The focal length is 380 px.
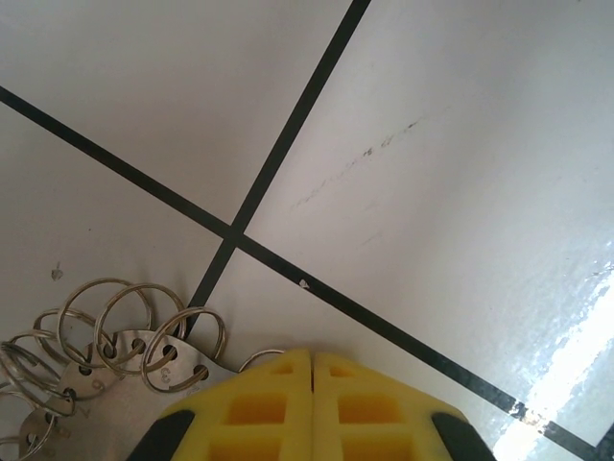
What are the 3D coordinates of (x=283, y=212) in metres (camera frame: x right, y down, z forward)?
(-0.005, -0.005, 0.096)

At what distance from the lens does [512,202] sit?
86mm

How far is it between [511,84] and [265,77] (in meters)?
0.058

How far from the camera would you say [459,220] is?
0.289 feet

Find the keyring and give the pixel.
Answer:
(125, 338)

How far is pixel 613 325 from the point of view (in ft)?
0.273

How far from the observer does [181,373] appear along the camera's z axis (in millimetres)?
102

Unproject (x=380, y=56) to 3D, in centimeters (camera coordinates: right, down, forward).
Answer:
(1.8, -4.2, 9.0)

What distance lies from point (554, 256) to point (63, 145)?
13.0cm

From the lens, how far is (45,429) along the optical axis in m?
0.109

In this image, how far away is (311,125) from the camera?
9.4 cm

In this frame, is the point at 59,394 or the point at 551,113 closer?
the point at 551,113

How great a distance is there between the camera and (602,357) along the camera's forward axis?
0.084 m

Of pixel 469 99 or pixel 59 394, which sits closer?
pixel 469 99

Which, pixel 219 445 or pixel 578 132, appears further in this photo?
pixel 578 132

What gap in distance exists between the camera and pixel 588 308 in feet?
0.275

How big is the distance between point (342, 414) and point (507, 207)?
58 mm

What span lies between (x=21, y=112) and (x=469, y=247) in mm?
128
